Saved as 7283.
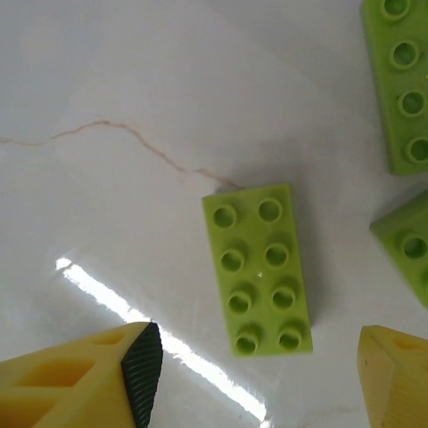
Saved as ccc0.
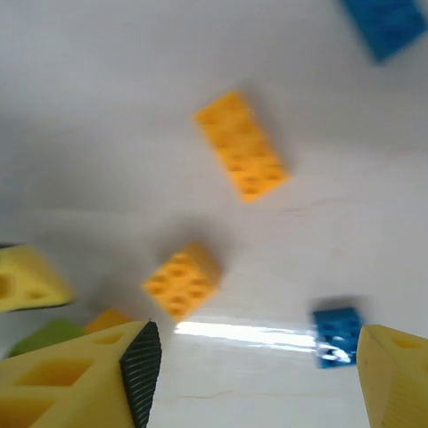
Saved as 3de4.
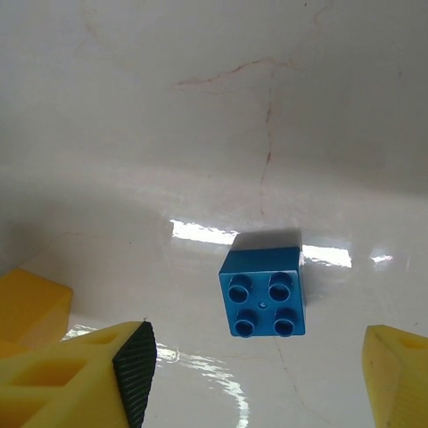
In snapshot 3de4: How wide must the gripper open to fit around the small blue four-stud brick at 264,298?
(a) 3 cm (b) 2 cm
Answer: (a) 3 cm
